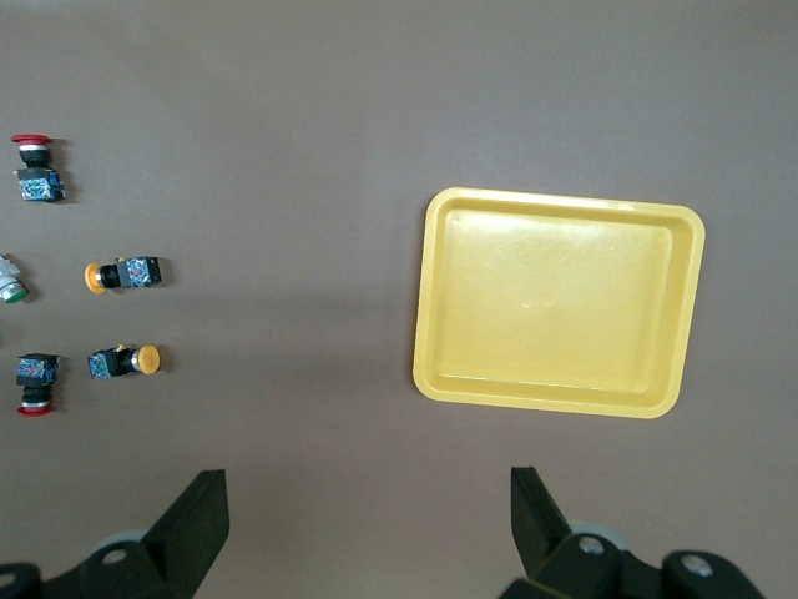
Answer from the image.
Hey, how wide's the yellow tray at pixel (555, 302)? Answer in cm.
32.9 centimetres
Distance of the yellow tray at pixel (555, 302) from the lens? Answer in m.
0.613 metres
